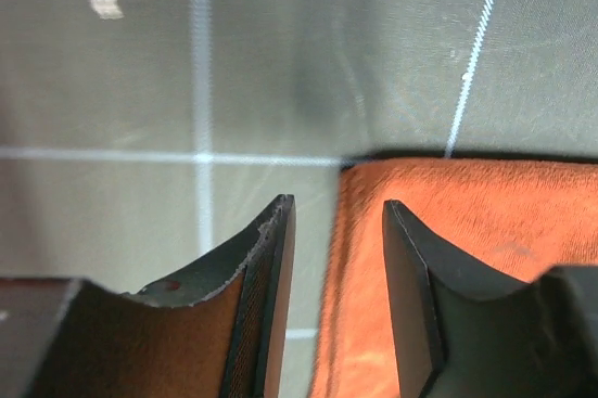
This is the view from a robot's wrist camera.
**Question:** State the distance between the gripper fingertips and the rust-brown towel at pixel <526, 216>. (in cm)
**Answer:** Approximately 10.9 centimetres.

